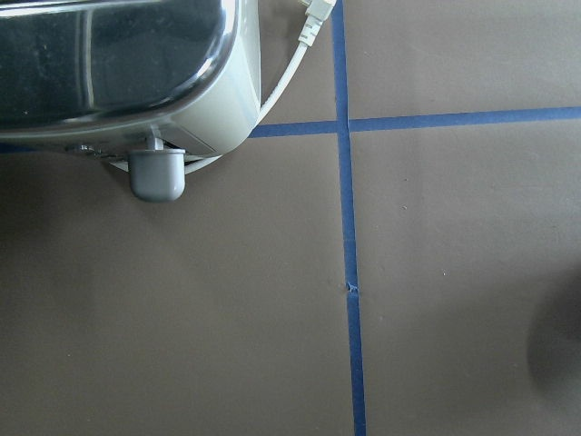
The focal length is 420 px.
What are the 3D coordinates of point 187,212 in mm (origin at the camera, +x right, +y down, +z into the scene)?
(-84, -7, 342)

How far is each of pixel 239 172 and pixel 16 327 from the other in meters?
0.22

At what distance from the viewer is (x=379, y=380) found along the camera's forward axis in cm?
35.2

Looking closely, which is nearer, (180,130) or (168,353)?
(180,130)

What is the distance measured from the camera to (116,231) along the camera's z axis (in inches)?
13.45

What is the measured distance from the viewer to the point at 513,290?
0.35 m

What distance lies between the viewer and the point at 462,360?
352 millimetres

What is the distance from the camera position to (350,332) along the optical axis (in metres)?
0.35

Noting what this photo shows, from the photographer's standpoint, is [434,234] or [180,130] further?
[434,234]

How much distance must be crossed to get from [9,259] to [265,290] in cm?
20.9

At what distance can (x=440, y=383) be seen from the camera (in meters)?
0.35

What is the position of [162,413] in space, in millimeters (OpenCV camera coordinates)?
(-106, 160, 348)

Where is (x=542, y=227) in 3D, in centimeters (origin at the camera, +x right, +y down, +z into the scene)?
(20.8, 0.6, 34.9)

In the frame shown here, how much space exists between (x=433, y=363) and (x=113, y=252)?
0.28 m

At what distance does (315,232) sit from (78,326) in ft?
0.68

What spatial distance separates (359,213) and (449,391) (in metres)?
0.17

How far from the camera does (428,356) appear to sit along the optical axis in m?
0.35

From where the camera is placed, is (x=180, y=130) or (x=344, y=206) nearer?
(x=180, y=130)

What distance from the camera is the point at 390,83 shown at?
1.120 feet

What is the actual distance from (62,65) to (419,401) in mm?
346

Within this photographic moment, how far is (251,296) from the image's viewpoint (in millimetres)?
346
